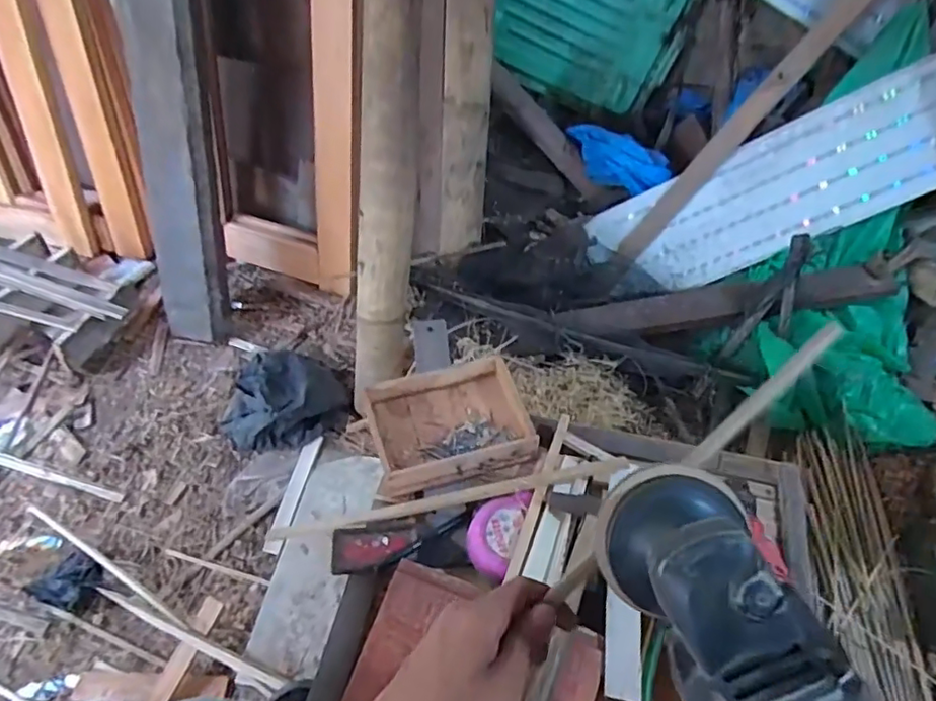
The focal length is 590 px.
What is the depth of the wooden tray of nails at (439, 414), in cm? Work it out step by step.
Edge pixels: (375, 447), (525, 407)
Real size: about 16.1 cm
Apparent size = sqrt((525 - 375)^2 + (447 - 407)^2) = 155 px
Depth = focal length * real size / apparent size = 590 * 16.1 / 155 = 61.3 cm
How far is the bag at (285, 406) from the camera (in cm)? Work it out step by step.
Edge pixels: (225, 410), (350, 410)
Real size: about 22.1 cm
Apparent size = 350 - 225 = 125 px
Depth = focal length * real size / apparent size = 590 * 22.1 / 125 = 104.3 cm
